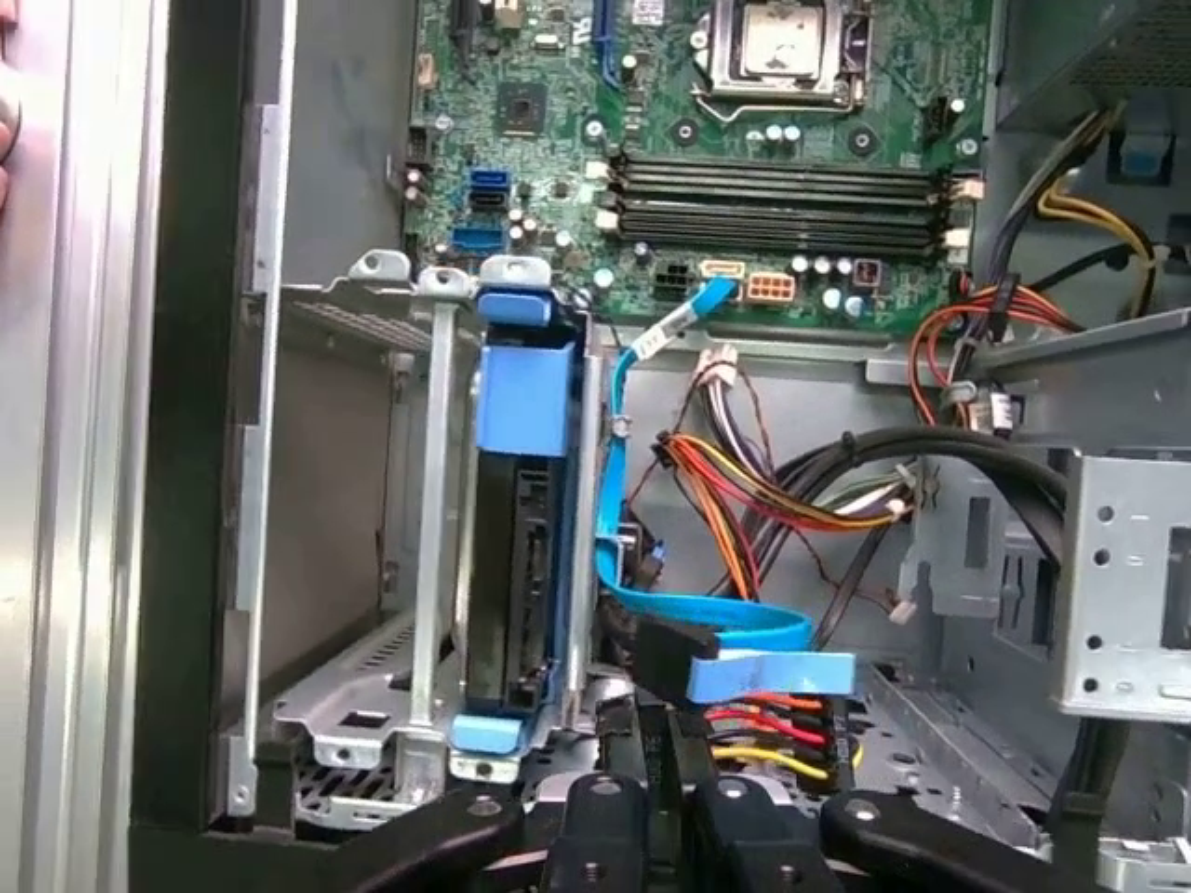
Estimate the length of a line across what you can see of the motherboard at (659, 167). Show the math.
True size ≈ 24.8 cm
Edge pixels: (402, 167), (979, 167)
Apparent size = 979 − 402 = 577 px
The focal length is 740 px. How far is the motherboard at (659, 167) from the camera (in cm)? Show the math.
Depth = focal length × true size ÷ apparent size = 740 × 24.8 ÷ 577 = 31.8 cm
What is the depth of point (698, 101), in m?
0.32
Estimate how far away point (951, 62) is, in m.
0.31
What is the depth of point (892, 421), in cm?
32.7
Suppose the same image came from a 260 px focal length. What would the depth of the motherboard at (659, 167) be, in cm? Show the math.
Depth = focal length × true size ÷ apparent size = 260 × 24.8 ÷ 577 = 11.2 cm
